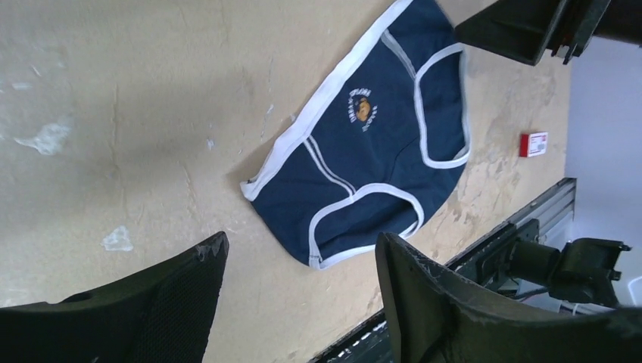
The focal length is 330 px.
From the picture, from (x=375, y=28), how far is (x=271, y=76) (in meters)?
0.115

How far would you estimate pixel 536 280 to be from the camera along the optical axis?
19.36 inches

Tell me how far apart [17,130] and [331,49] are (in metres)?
0.219

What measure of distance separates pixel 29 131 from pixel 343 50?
0.745 feet

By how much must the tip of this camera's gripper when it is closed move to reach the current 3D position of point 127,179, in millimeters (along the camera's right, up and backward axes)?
(-116, 28, -54)

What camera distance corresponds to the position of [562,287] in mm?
450

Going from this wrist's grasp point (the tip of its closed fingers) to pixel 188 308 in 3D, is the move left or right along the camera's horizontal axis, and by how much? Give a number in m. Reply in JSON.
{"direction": "left", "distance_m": 0.036}

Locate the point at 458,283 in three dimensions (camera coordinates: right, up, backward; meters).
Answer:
(0.037, -0.027, -0.090)

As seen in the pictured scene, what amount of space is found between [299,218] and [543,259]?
420mm

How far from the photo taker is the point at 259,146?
0.253 m

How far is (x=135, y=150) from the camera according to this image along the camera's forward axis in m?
0.202

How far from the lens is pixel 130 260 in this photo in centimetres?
21.0

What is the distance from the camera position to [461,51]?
369 mm

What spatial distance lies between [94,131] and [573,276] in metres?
0.559

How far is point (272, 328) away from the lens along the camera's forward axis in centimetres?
28.5

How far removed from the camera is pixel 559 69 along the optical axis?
0.581 m

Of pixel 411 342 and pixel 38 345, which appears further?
pixel 411 342

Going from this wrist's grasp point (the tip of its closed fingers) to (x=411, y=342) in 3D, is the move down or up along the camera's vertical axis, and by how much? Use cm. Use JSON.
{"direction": "down", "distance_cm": 2.7}

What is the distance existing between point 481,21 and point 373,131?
132 millimetres

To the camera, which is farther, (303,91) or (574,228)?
(574,228)

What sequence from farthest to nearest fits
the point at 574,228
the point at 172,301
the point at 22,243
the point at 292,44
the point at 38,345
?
the point at 574,228
the point at 292,44
the point at 22,243
the point at 172,301
the point at 38,345

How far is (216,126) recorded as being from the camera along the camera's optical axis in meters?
0.230

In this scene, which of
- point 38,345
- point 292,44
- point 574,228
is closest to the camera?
point 38,345

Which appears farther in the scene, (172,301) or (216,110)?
(216,110)

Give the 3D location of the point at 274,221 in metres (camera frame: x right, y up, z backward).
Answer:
(-0.041, -0.030, -0.262)

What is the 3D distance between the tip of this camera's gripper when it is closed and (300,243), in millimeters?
134

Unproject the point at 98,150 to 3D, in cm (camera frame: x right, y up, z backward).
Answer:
(-13.5, 2.0, -19.0)
